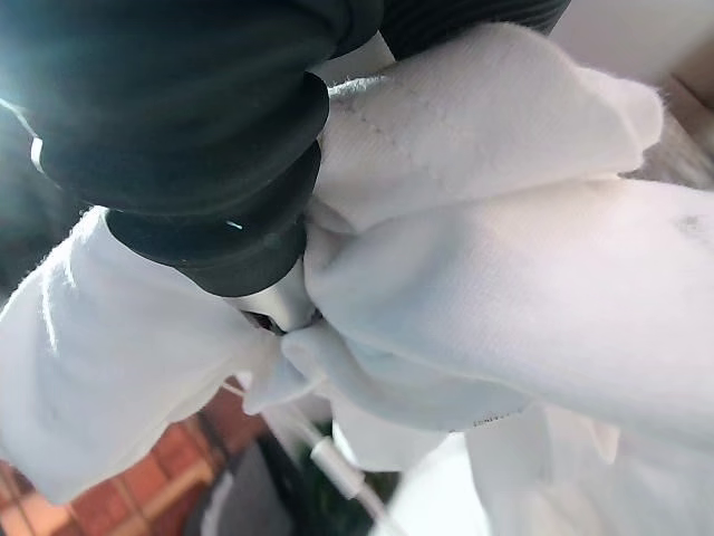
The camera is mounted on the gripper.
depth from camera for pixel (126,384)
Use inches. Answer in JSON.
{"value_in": 4.5}

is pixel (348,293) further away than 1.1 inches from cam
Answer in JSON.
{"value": true}

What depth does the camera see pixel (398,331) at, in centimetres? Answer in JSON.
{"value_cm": 7.0}

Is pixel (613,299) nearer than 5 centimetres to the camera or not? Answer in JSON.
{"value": false}

